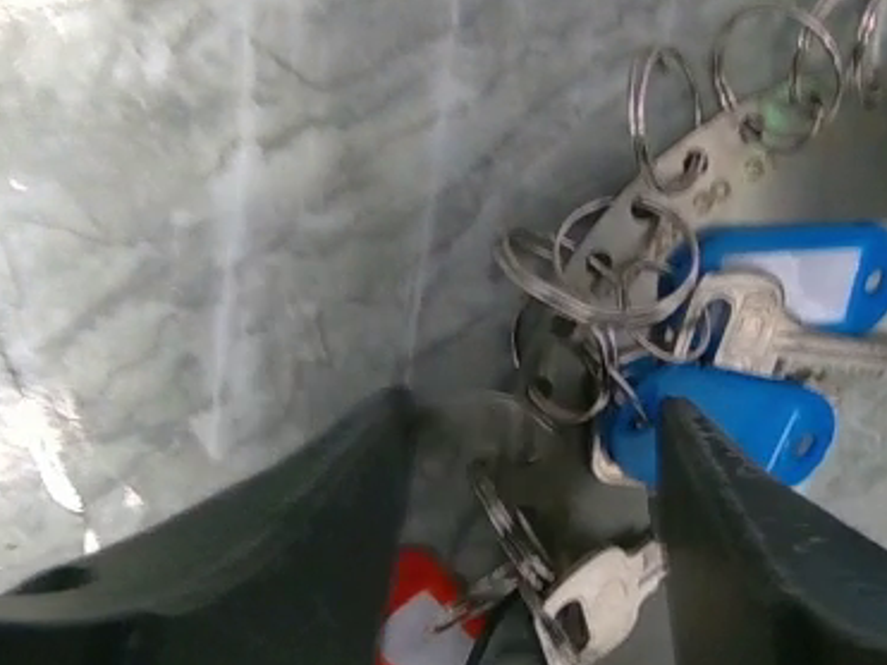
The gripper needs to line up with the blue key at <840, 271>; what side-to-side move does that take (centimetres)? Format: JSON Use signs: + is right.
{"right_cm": 5.4}

